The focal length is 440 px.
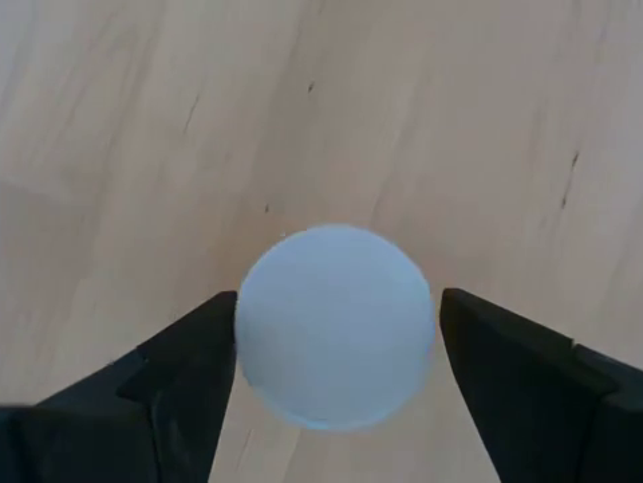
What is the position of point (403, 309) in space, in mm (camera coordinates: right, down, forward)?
(18, 15, 96)

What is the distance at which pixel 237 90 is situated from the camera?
143 mm

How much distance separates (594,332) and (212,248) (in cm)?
13.9

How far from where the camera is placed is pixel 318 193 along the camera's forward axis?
0.14 meters

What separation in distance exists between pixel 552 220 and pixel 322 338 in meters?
0.11

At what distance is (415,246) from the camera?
149 mm

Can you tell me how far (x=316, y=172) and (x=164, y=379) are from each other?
9.3 centimetres

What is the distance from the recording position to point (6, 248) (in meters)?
0.14

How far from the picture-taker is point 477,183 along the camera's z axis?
155 millimetres

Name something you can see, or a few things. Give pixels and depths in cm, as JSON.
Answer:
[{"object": "white cap", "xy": [335, 326], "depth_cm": 9.4}]

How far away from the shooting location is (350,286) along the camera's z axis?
95mm

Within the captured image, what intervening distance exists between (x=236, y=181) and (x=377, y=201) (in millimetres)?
47

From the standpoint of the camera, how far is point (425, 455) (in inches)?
5.35

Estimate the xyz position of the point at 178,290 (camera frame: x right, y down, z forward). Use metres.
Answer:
(-0.045, 0.015, 0.134)

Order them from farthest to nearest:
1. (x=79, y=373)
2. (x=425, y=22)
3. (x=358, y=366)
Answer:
(x=425, y=22)
(x=79, y=373)
(x=358, y=366)

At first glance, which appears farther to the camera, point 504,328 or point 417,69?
point 417,69

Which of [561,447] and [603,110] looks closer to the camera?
[561,447]

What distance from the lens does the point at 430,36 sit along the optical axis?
0.15 meters
